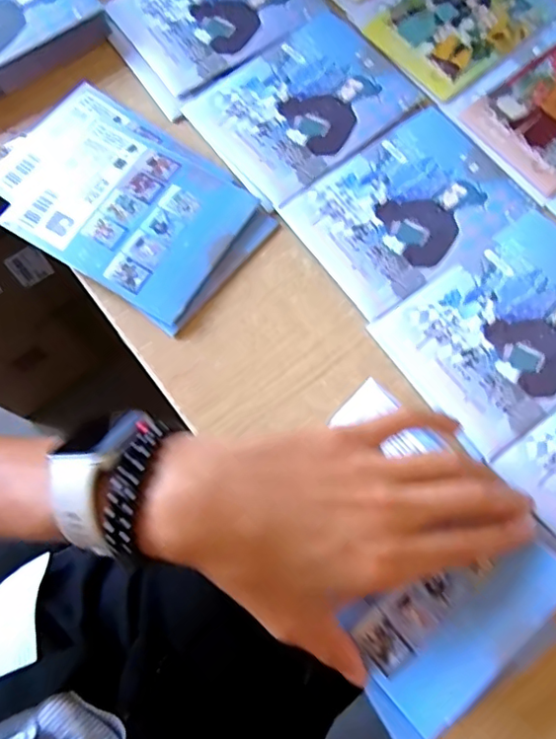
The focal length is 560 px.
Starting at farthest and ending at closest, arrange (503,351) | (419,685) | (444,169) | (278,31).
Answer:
(278,31) > (444,169) > (503,351) > (419,685)

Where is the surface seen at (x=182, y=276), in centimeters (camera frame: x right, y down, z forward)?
(-6.3, -6.1, 37.1)

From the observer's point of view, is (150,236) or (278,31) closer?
(150,236)

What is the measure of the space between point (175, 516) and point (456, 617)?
0.494ft

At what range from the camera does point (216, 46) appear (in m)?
0.428

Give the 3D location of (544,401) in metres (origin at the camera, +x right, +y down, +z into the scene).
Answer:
(0.162, 0.019, 0.339)

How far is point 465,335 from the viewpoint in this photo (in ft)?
1.155

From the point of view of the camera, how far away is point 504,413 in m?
0.338

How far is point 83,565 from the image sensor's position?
485 mm

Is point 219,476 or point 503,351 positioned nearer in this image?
point 219,476

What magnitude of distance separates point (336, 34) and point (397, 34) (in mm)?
47

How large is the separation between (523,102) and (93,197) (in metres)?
0.316

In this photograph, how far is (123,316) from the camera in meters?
0.371

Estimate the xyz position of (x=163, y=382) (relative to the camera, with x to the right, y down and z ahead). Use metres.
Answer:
(-0.073, 0.008, 0.362)

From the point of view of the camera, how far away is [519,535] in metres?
0.276

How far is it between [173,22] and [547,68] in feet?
0.931

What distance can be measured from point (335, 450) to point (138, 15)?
14.98 inches

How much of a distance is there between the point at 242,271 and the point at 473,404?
17.1 cm

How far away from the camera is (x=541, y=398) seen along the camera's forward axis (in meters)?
0.340

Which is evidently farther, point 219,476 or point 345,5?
point 345,5

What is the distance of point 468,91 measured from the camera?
1.362 ft

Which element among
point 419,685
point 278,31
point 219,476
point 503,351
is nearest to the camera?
point 219,476

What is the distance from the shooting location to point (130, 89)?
427 millimetres
